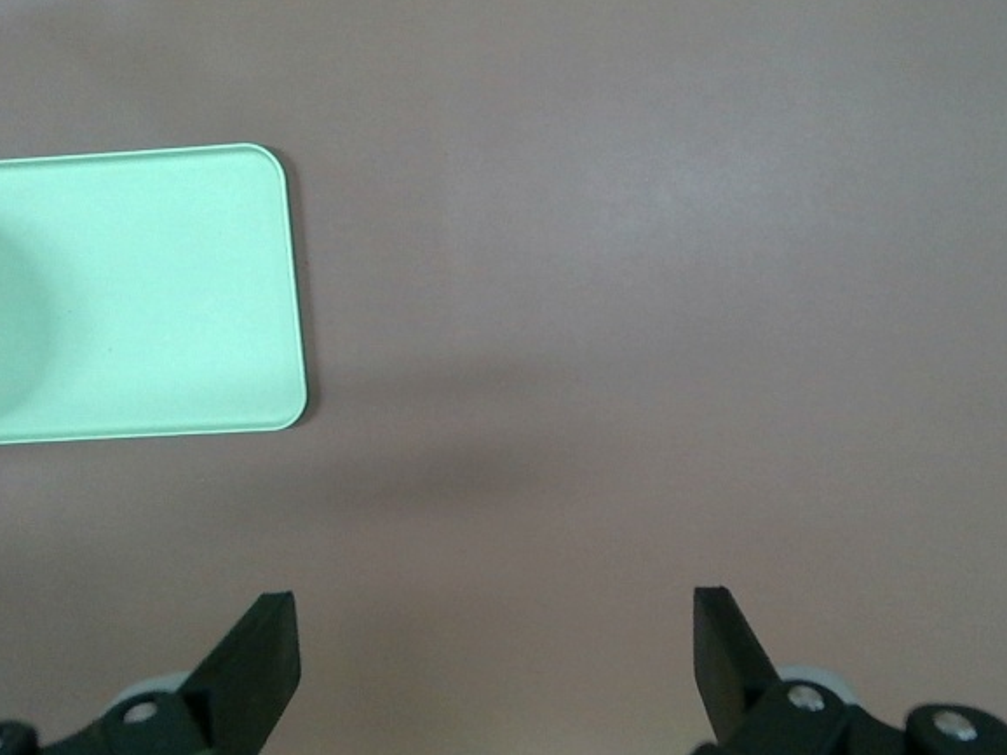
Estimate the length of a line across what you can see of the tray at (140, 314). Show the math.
Real size ≈ 26.4 cm
Opposite edges: (129, 153), (143, 434)
Size in the image = √((143 - 129)² + (434 - 153)²) = 281 px
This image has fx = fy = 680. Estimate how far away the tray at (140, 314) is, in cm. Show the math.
Distance = focal length × real size / size in the image = 680 × 26.4 / 281 = 63.9 cm
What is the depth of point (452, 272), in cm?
62.0
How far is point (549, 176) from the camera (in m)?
0.606
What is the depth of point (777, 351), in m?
0.618
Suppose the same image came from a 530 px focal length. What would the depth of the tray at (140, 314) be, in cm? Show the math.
Distance = focal length × real size / size in the image = 530 × 26.4 / 281 = 49.8 cm
